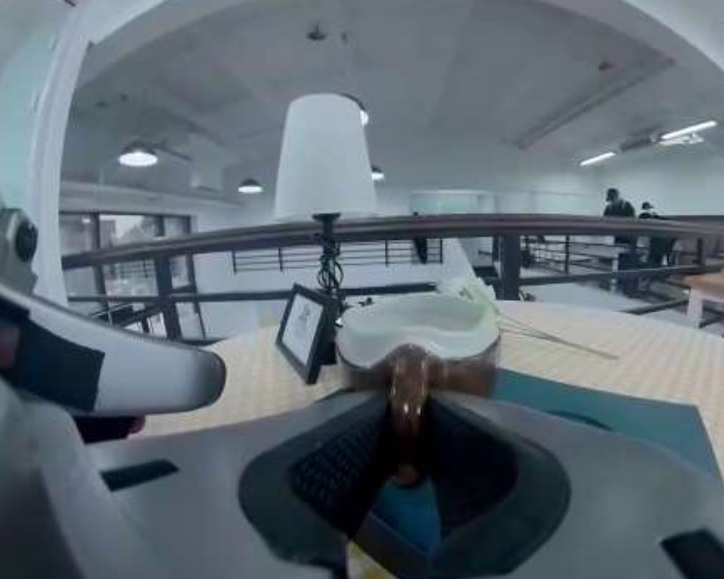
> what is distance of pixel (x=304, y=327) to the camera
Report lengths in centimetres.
approximately 34.7 centimetres
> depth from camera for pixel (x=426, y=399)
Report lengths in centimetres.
approximately 10.0 centimetres
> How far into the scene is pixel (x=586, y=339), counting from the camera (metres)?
approximately 0.302 metres
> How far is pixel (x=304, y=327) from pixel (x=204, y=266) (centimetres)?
approximately 601.8 centimetres
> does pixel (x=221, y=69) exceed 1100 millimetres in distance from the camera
yes
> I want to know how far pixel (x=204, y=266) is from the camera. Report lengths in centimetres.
approximately 527.9 centimetres
